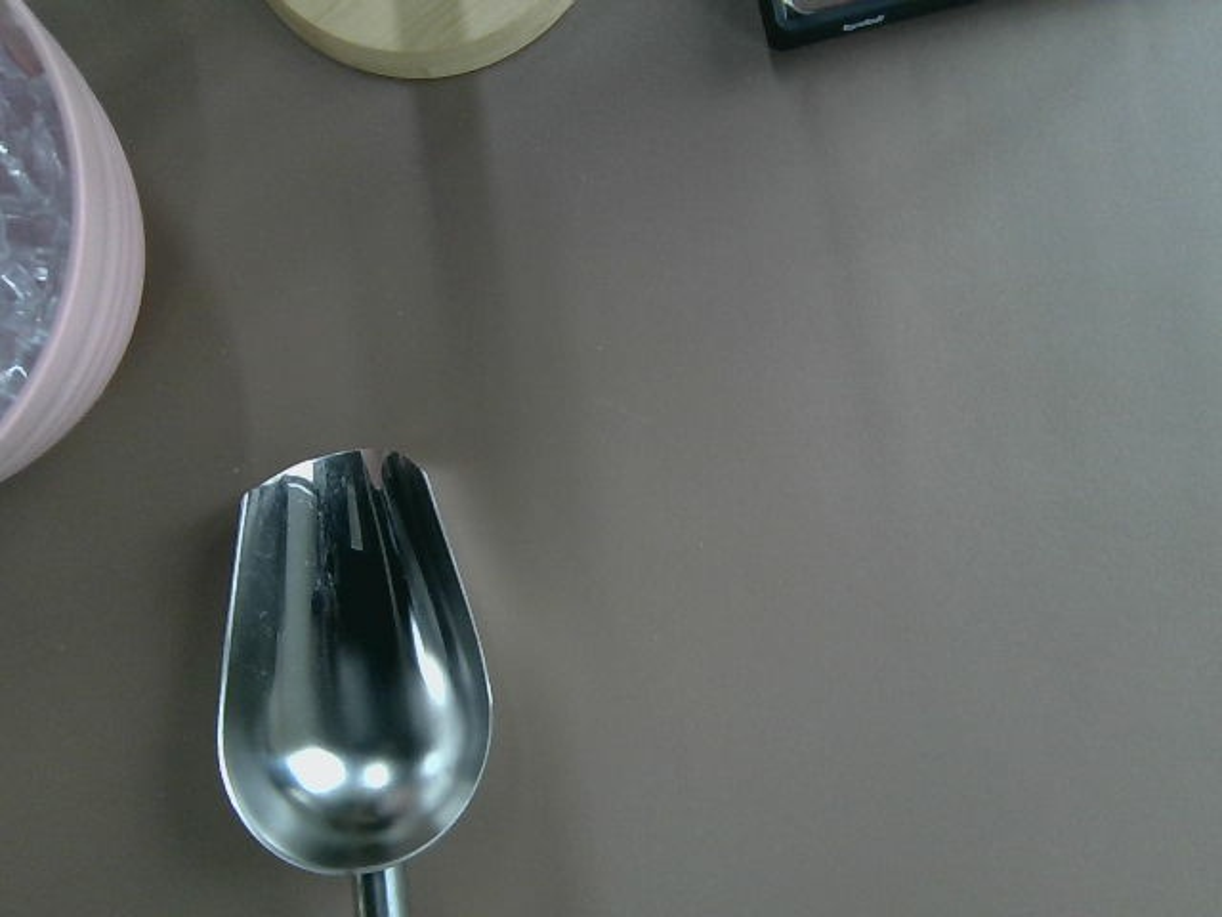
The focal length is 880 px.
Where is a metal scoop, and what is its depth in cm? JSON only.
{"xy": [354, 725], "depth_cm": 31.5}
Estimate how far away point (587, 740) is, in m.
0.34
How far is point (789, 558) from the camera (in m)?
0.34
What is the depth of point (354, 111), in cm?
34.7
